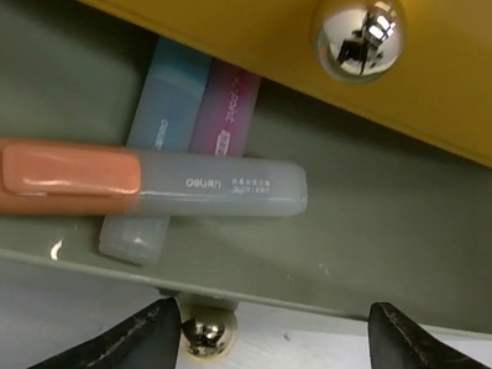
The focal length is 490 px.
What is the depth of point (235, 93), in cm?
20.6
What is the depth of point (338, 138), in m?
0.216
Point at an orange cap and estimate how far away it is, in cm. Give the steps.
Pixel: (31, 175)
Edges: (58, 214), (63, 143)
Apparent size = √((63 − 58)² + (214 − 143)²) = 71 px
Real size ≈ 2.4 cm
Distance from the camera = focal length × real size / apparent size = 490 × 2.4 / 71 = 16.6 cm
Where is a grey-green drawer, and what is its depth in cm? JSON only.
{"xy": [402, 225], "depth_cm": 20.8}
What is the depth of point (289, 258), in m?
0.214
